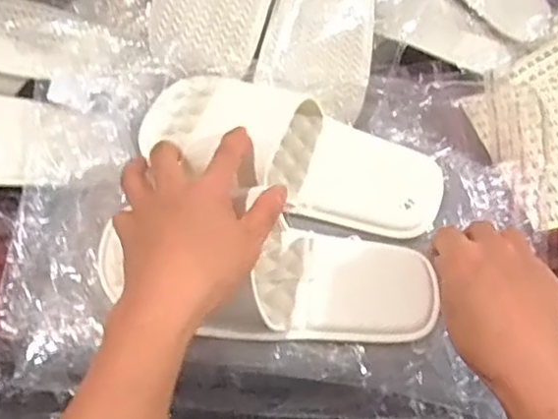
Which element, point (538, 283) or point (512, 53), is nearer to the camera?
point (538, 283)

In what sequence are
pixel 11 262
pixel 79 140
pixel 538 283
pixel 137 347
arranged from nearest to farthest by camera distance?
pixel 137 347 → pixel 538 283 → pixel 11 262 → pixel 79 140

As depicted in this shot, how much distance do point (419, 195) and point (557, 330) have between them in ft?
0.550

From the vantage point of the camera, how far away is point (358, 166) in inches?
20.59

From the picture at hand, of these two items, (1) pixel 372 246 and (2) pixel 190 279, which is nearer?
(2) pixel 190 279

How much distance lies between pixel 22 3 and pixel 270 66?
8.91 inches

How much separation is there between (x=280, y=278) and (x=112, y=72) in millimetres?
230

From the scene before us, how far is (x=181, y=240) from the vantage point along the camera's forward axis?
377 millimetres

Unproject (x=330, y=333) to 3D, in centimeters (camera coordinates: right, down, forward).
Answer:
(3.7, 8.9, 44.8)

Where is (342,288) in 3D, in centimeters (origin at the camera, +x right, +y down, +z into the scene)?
(4.7, 5.8, 46.0)

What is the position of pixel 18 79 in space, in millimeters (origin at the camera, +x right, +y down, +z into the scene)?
(-218, -109, 526)

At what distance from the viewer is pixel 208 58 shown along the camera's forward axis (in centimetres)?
55.4

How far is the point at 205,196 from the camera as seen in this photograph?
1.320ft

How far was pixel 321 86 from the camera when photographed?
543mm

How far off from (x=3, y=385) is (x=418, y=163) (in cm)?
35.7

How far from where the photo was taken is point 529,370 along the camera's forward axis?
360mm

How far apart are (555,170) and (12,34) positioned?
49.3 centimetres

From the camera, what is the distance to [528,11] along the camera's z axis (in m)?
0.640

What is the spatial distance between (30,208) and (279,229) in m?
0.188

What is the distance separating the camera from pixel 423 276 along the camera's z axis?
1.541ft

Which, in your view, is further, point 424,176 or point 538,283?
point 424,176

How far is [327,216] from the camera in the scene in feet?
1.682

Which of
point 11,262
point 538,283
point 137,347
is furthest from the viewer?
point 11,262
